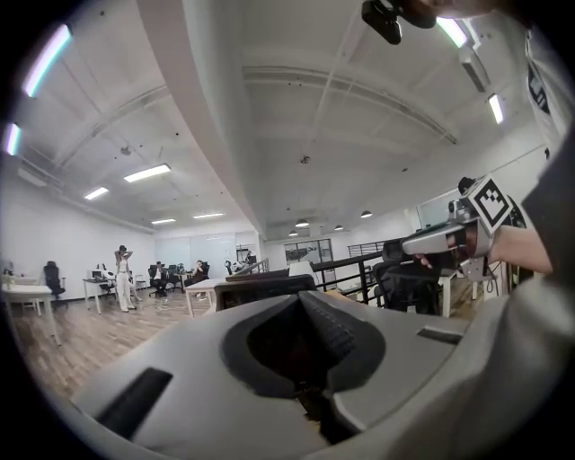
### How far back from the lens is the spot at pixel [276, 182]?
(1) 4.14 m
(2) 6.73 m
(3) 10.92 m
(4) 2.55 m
(1) 4.14 m

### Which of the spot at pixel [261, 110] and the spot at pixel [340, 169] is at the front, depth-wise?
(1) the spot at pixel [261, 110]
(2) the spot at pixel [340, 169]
(1) the spot at pixel [261, 110]

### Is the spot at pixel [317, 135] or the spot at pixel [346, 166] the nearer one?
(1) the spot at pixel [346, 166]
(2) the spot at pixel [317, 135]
(2) the spot at pixel [317, 135]

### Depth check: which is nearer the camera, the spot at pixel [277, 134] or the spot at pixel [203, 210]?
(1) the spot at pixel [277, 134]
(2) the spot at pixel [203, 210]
(1) the spot at pixel [277, 134]

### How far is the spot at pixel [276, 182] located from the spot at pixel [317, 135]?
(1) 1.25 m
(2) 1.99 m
(2) 1.99 m

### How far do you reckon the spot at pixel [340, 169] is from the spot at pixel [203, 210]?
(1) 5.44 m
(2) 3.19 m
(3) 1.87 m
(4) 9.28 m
(1) 5.44 m

